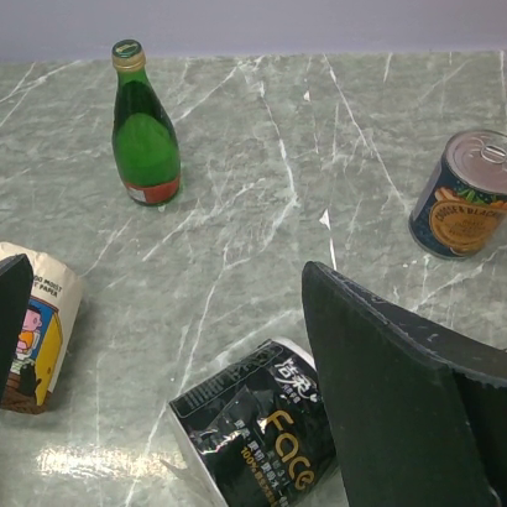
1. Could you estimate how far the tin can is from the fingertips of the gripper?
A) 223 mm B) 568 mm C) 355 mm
C
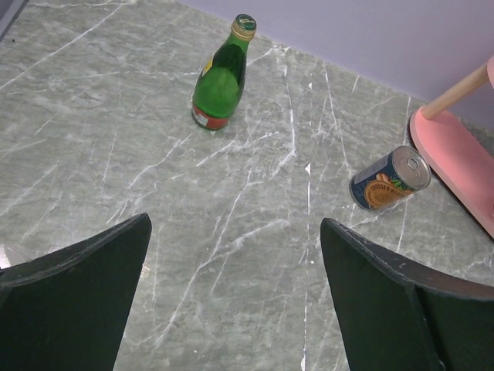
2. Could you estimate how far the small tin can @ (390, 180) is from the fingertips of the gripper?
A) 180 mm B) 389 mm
B
